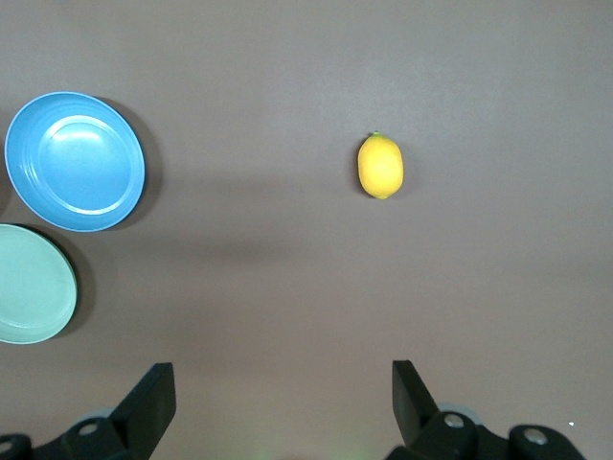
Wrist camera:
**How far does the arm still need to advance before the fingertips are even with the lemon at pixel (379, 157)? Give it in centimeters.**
34.0 cm

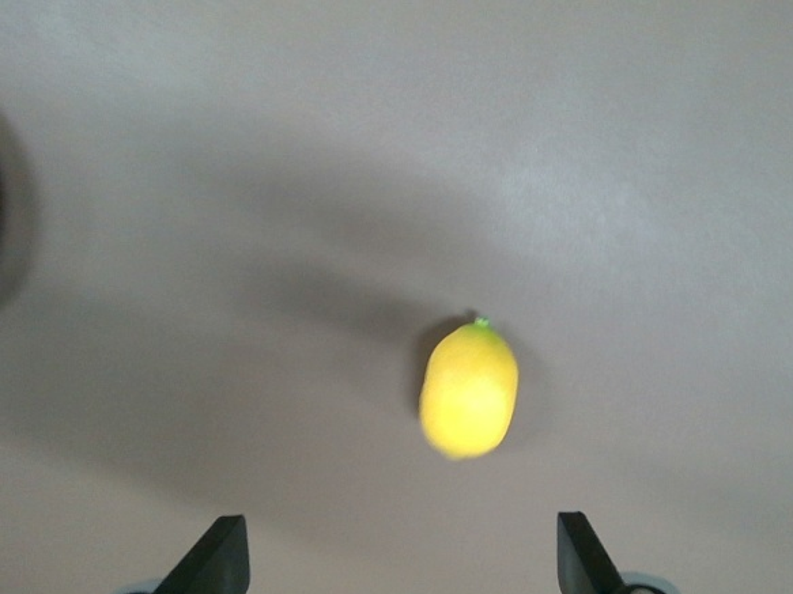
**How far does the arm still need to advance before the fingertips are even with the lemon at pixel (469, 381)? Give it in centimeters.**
15.3 cm

